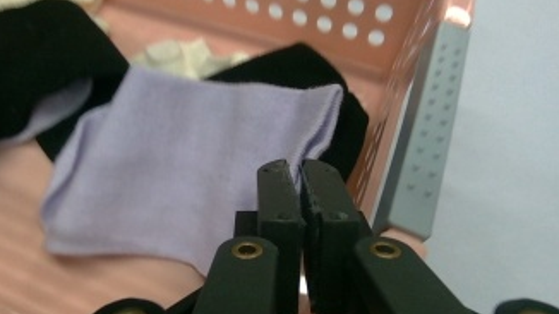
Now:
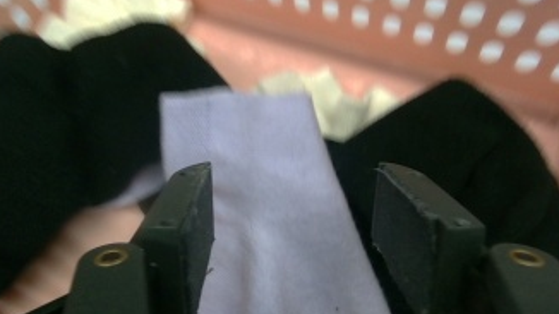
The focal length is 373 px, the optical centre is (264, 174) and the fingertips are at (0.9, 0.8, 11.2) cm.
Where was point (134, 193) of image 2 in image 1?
[32, 128]
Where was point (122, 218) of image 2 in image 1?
[23, 153]
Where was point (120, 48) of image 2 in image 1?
[28, 17]
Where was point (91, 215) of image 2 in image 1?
out of view
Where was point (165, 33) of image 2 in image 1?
[68, 6]
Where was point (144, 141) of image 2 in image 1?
[41, 84]
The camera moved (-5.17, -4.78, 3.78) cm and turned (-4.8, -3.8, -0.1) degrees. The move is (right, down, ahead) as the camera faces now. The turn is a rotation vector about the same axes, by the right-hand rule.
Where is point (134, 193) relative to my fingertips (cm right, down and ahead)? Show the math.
In image 1: (32, 128)
Lens distortion: small
Corrected for the turn = (32, 128) rotated by (4.8, 3.8, 0.1) degrees = (62, 98)
Disparity in y = 98 - 193 = -95 px
Pixels from centre = 98 - 174 = -76 px
Depth = (focal length × move down - pixels from centre × move ahead) / disparity = (373 × (-4.78) - (-76) × 3.78) / (-95) = (-1782.94 - (-287.28)) / (-95) = -1495.66 / (-95) = 15.7 cm
Right of the camera = (x - centre x) × depth / focal length = (134 - 264) × 15.7 / 373 = -5.5 cm
Down from the camera = (y - centre y) × depth / focal length = (193 - 174) × 15.7 / 373 = 0.8 cm
Offset = (right, down, depth) - fingertips = (-5.5, 0.8, 15.7) - (0.9, 0.8, 11.2) = (-6.4, 0.0, 4.5) cm
Is that point where the fingertips would close? no
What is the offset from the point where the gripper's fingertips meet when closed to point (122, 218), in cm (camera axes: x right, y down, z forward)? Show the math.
In image 1: (23, 153)
Lens distortion: small
Corrected for the turn = (23, 153) rotated by (4.8, 3.8, 0.1) degrees = (55, 122)
Disparity in y = 122 - 218 = -96 px
Pixels from centre = 122 - 174 = -52 px
Depth = (focal length × move down - pixels from centre × move ahead) / disparity = (373 × (-4.78) - (-52) × 3.78) / (-96) = (-1782.94 - (-196.56)) / (-96) = -1586.38 / (-96) = 16.5 cm
Right of the camera = (x - centre x) × depth / focal length = (122 - 264) × 16.5 / 373 = -6.3 cm
Down from the camera = (y - centre y) × depth / focal length = (218 - 174) × 16.5 / 373 = 1.9 cm
Offset = (right, down, depth) - fingertips = (-6.3, 1.9, 16.5) - (0.9, 0.8, 11.2) = (-7.2, 1.1, 5.3) cm
Is that point where the fingertips would close? no
